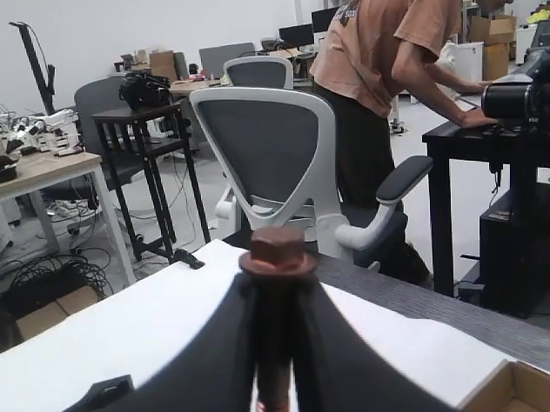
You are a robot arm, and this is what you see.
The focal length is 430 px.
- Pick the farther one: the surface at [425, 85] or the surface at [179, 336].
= surface at [425, 85]
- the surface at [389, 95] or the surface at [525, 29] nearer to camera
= surface at [389, 95]
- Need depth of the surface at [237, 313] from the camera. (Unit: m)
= 0.093
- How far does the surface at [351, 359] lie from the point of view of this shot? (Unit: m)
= 0.077
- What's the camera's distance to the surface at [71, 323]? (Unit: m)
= 0.660
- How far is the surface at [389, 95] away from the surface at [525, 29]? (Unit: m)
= 5.491
